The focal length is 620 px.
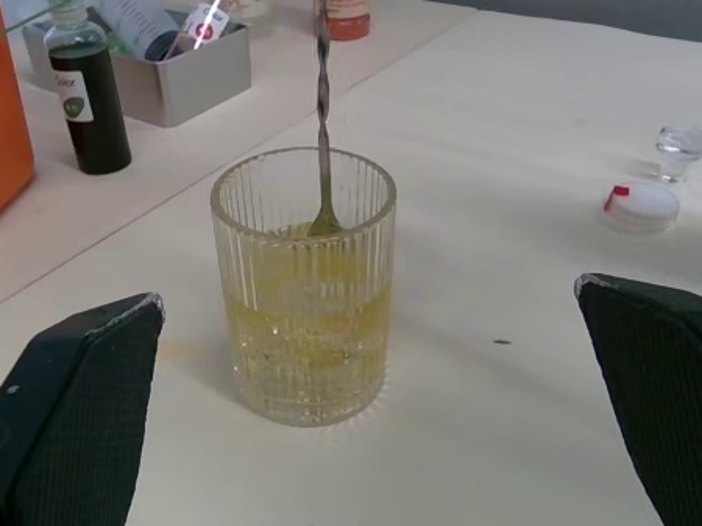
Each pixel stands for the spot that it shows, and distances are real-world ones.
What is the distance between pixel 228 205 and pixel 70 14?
0.228 m

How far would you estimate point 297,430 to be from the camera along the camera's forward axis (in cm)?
25.2

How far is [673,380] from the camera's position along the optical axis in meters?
0.078

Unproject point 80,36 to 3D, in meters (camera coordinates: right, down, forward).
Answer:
(-0.173, -0.145, 0.379)

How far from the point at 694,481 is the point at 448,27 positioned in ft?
2.216

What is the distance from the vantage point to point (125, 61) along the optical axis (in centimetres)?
46.5

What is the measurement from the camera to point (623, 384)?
0.091 m

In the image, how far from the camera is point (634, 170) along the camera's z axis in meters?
0.422

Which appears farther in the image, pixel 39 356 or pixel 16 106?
pixel 16 106

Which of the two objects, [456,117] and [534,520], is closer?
[534,520]

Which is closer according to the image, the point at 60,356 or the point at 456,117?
the point at 60,356

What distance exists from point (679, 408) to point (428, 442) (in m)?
0.180

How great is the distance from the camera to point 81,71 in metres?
0.378

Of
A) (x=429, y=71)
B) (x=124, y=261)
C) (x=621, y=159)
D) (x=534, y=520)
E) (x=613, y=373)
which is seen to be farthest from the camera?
(x=429, y=71)

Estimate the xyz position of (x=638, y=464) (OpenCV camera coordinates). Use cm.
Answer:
(4.0, 2.8, 8.7)

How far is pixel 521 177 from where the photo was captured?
1.366 feet

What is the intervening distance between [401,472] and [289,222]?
0.360 feet

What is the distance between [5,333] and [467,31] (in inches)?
21.94

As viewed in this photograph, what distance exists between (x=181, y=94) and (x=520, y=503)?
1.260 ft

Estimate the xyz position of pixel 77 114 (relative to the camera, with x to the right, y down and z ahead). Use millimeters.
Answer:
(-180, -98, 392)

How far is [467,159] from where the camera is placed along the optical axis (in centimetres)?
43.8

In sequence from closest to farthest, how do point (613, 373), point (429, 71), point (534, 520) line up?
1. point (613, 373)
2. point (534, 520)
3. point (429, 71)

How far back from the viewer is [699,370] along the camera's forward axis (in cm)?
7.3
